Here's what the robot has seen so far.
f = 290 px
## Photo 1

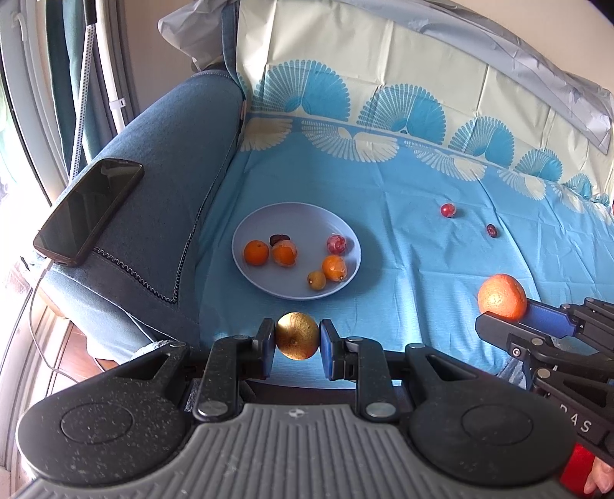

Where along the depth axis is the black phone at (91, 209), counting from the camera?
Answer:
25.3 cm
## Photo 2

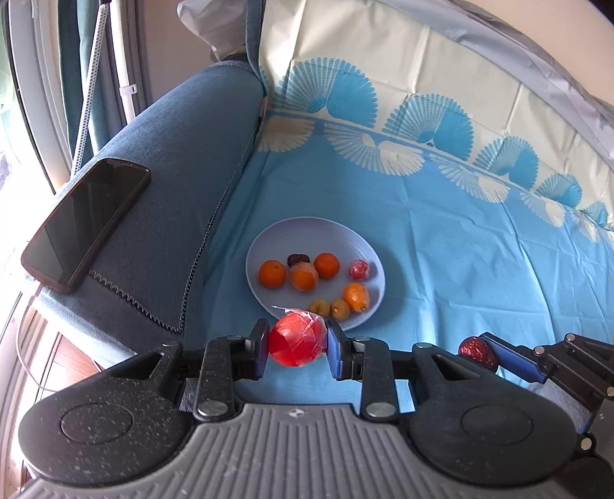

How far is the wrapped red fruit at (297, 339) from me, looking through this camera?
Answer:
13.1 cm
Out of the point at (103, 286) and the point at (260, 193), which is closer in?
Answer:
The point at (103, 286)
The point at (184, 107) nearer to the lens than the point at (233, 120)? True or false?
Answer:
True
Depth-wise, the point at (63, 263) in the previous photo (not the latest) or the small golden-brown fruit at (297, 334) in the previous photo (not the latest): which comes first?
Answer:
The small golden-brown fruit at (297, 334) in the previous photo (not the latest)
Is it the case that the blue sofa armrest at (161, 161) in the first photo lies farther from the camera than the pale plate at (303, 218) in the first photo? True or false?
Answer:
False
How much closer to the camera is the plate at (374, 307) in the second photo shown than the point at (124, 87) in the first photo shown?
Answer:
38.0 cm
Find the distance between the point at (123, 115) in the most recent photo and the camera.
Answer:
70.3 cm
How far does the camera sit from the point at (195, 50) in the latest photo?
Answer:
72.8 cm
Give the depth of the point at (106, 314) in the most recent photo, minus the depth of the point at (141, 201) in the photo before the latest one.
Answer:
-10.3 cm
